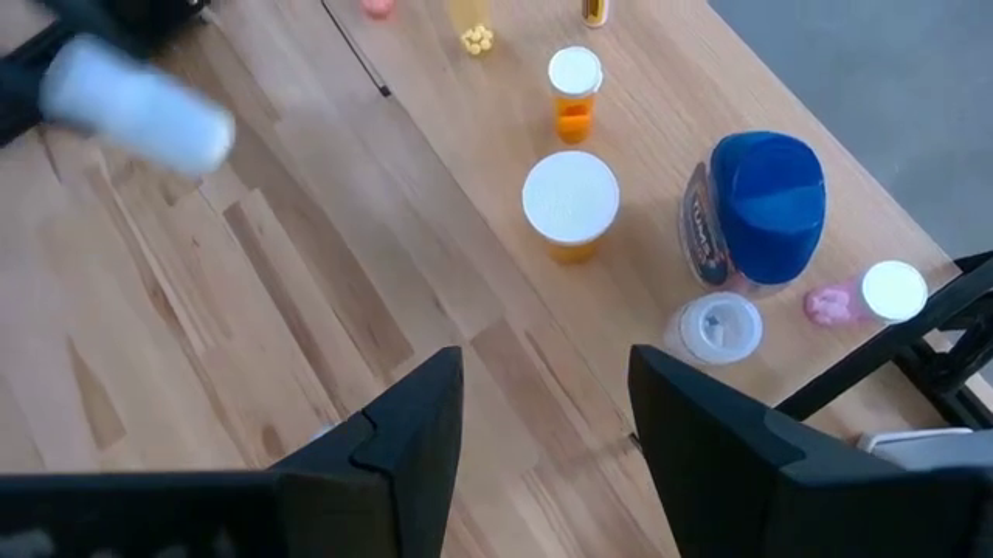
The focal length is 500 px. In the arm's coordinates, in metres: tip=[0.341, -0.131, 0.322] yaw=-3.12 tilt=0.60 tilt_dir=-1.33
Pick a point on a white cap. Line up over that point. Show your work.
White cap: pixel (570, 194)
Where the gripper would land: (575, 385)
Error right in the picture ≈ 0.003 m
Error up in the picture ≈ 0.085 m
Picture right, in the arm's axes = (cos(yaw), sin(yaw)) = (cos(-3.12), sin(-3.12)) = (-1.000, -0.022)
Picture up, in the arm's axes = (-sin(yaw), cos(yaw)) = (0.022, -1.000)
Move = error right × picture right + error up × picture up = 0.003 × (-1.000, -0.022) + 0.085 × (0.022, -1.000) = (-0.001, -0.085) m
Goal = tip + move = (0.341, -0.131) + (-0.001, -0.085) = (0.340, -0.216) m
Length of the move = √((-0.001)² + (-0.085)²) = 0.085 m
Lined up to begin with (within 0.02 m)? 0.085 ≥ 0.02, so no
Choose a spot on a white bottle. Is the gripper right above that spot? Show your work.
White bottle: pixel (716, 326)
Where the gripper would land: (575, 385)
Error right in the picture ≈ 0.068 m
Error up in the picture ≈ 0.024 m
Picture right, in the arm's axes = (cos(yaw), sin(yaw)) = (cos(-3.12), sin(-3.12)) = (-1.000, -0.022)
Picture up, in the arm's axes = (-sin(yaw), cos(yaw)) = (0.022, -1.000)
Move = error right × picture right + error up × picture up = 0.068 × (-1.000, -0.022) + 0.024 × (0.022, -1.000) = (-0.067, -0.025) m
Goal = tip + move = (0.341, -0.131) + (-0.067, -0.025) = (0.274, -0.156) m
Length of the move = √((-0.067)² + (-0.025)²) = 0.072 m
Lined up (within 0.02 m)? 0.072 ≥ 0.02, so no
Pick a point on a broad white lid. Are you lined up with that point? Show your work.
Broad white lid: pixel (574, 67)
Where the gripper would land: (575, 385)
Error right in the picture ≈ 0.007 m
Error up in the picture ≈ 0.153 m
Picture right, in the arm's axes = (cos(yaw), sin(yaw)) = (cos(-3.12), sin(-3.12)) = (-1.000, -0.022)
Picture up, in the arm's axes = (-sin(yaw), cos(yaw)) = (0.022, -1.000)
Move = error right × picture right + error up × picture up = 0.007 × (-1.000, -0.022) + 0.153 × (0.022, -1.000) = (-0.004, -0.153) m
Goal = tip + move = (0.341, -0.131) + (-0.004, -0.153) = (0.337, -0.284) m
Length of the move = √((-0.004)² + (-0.153)²) = 0.153 m
Lined up (within 0.02 m)? 0.153 ≥ 0.02, so no
